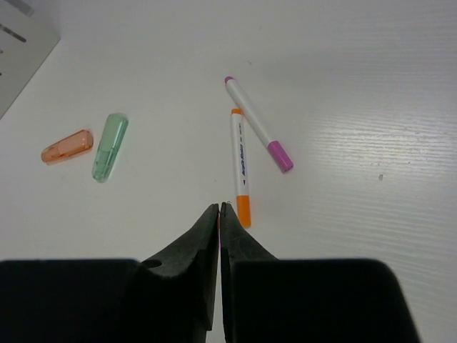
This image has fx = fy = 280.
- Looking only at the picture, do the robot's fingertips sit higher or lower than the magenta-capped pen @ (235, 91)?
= lower
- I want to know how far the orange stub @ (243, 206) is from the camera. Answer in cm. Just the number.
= 27.7
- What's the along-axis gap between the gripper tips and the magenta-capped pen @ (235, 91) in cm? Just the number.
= 18.0
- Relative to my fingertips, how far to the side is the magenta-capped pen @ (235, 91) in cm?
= 1.3 to the right
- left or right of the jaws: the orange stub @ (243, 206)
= right
